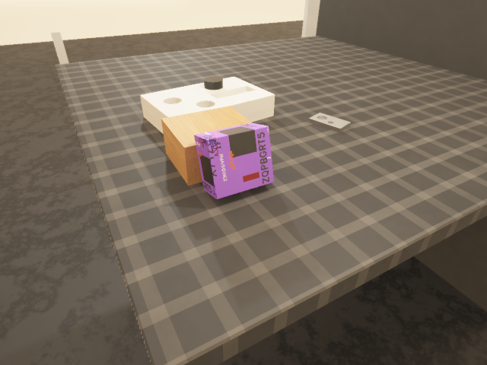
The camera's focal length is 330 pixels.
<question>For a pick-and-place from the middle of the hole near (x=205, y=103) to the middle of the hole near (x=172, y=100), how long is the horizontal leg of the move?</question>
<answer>2.4 inches</answer>
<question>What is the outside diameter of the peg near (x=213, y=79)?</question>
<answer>1.4 inches</answer>
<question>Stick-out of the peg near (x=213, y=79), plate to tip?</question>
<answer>0.6 inches</answer>
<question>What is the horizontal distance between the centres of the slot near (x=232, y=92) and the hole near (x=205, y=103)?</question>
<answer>3.0 inches</answer>
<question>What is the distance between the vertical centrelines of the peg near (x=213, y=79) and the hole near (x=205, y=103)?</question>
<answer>3.6 inches</answer>
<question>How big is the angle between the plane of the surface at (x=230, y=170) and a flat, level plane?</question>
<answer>74°</answer>
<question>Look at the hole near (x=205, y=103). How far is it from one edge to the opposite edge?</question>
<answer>1.3 inches</answer>
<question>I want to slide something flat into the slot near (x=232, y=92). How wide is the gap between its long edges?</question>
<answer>1.2 inches</answer>
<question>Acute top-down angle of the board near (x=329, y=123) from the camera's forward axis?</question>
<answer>48°</answer>
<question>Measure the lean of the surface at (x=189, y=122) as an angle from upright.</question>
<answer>90°</answer>
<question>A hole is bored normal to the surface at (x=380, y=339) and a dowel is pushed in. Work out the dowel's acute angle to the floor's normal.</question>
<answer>0°</answer>
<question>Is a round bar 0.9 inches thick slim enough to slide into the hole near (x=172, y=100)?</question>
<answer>Yes</answer>
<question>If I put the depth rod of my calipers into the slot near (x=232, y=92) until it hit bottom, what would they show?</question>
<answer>0.4 inches</answer>
